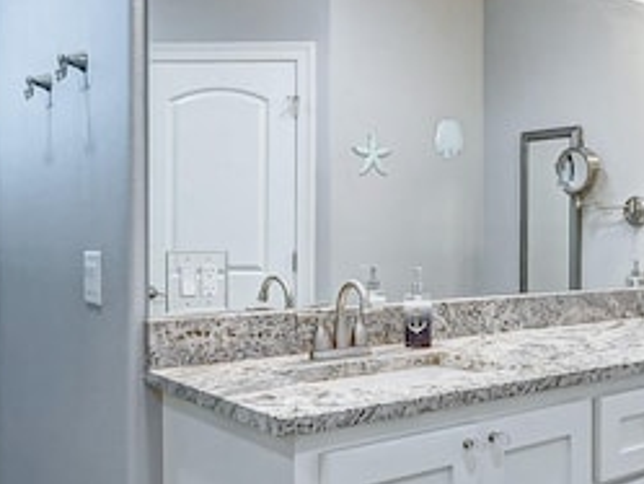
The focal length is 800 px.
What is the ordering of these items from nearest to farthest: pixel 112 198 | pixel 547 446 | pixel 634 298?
pixel 547 446
pixel 112 198
pixel 634 298

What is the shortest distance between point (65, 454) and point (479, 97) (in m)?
1.43

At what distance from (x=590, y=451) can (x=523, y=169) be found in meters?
1.02

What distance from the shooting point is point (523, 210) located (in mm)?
2341

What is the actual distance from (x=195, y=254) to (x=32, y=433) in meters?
0.95

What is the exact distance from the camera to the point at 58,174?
216cm

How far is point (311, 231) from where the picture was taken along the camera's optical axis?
77.0 inches

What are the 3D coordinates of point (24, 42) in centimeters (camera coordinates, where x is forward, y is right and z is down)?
(249, -83, -57)

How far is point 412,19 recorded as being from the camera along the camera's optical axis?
7.08 ft

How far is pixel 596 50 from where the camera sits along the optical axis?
2.51 meters

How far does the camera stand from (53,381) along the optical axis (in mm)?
2200

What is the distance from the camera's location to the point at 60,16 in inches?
84.4

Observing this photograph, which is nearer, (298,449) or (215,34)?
(298,449)

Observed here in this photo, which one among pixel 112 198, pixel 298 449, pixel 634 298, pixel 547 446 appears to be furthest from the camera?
pixel 634 298

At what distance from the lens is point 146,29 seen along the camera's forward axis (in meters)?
1.73

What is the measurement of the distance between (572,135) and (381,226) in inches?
31.5

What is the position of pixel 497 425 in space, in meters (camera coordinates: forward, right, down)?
(1.44, 0.33, 0.34)

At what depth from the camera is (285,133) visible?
1.95 m

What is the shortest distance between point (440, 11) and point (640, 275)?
45.1 inches

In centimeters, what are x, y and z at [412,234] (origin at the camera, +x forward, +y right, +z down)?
(213, 25, -2)

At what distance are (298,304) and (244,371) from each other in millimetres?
284

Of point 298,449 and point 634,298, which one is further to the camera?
point 634,298
